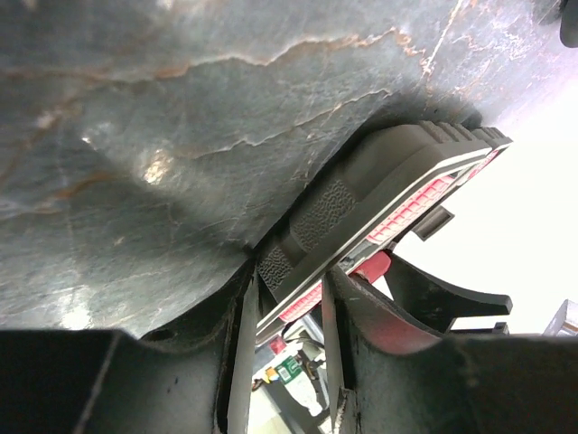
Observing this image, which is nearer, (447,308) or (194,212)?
(194,212)

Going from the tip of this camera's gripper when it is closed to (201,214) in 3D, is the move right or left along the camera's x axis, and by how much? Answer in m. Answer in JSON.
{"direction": "left", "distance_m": 0.021}

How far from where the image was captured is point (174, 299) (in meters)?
0.132

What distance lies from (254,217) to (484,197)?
76.5 cm

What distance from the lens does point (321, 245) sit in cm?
11.9

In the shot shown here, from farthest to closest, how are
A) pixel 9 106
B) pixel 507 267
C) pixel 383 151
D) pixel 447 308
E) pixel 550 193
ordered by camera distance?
pixel 507 267 > pixel 550 193 > pixel 447 308 > pixel 383 151 > pixel 9 106

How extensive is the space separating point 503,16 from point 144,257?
13.0 cm

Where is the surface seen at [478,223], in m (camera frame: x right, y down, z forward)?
(0.401, 0.012, 0.768)

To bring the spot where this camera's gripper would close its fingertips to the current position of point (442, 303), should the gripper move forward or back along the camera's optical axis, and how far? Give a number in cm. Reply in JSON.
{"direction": "forward", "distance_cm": 18.1}

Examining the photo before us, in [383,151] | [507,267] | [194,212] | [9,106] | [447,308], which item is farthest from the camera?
[507,267]

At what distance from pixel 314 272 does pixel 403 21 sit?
0.077 meters

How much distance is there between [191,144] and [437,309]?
327mm

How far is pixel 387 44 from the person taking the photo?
0.079m

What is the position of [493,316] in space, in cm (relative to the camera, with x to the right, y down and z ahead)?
(17.9, 8.9, 31.6)

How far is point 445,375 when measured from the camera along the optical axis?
33 mm

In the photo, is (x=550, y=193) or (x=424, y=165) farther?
(x=550, y=193)

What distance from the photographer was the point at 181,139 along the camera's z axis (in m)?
0.061

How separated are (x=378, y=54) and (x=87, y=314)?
9.8 centimetres

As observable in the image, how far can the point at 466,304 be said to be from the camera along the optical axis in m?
0.318

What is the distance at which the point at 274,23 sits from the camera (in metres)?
0.052

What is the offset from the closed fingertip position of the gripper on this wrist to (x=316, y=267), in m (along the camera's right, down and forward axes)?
(0.009, -0.003, -0.030)

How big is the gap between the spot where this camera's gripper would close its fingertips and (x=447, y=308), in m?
0.240

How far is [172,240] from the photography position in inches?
3.55

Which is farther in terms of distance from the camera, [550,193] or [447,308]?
[550,193]

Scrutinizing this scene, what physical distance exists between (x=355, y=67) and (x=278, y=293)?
8.1cm

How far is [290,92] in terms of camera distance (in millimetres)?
70

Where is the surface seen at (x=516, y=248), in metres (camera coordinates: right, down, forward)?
(0.468, 0.064, 0.740)
